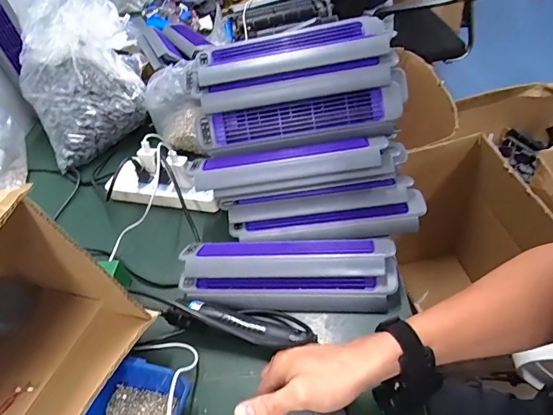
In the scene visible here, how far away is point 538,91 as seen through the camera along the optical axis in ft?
5.54

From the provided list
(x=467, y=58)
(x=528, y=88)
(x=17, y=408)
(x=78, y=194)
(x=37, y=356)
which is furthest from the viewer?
(x=467, y=58)

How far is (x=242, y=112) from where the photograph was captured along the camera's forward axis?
59.7cm

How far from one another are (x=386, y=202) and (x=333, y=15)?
2.304 feet

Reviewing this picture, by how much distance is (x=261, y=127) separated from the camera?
0.60 m

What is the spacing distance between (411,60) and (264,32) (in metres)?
0.56

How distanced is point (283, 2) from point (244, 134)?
0.76 meters

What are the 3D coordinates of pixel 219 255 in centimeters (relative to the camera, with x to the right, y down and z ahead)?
(-8.2, 6.8, 56.9)

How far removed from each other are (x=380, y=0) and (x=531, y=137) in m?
0.89

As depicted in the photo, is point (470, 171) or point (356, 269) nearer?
point (356, 269)

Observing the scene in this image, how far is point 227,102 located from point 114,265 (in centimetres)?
29.0

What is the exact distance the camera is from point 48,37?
0.83 meters

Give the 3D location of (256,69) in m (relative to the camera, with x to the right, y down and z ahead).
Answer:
(-0.029, -0.203, 0.588)

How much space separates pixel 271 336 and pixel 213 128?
30.9 centimetres

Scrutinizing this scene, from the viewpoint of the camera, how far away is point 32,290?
1.952 feet

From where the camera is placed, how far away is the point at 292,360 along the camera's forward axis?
1.279 feet

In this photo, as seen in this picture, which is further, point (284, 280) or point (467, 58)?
point (467, 58)

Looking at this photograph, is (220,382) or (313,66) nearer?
(220,382)

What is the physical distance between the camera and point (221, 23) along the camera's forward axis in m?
1.11

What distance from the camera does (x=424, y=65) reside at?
1.41 metres

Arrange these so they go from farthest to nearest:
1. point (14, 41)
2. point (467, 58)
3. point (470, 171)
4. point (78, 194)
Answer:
point (467, 58)
point (470, 171)
point (14, 41)
point (78, 194)

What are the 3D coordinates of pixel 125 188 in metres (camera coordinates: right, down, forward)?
(-0.296, -0.037, 0.782)

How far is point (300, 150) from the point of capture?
59.6cm
